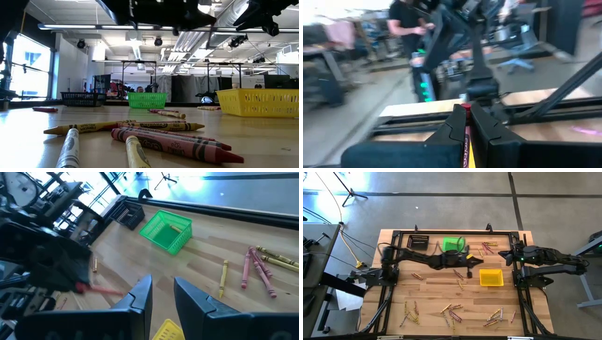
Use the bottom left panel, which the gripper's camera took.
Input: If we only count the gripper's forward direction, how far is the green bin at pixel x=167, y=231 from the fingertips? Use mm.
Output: 426
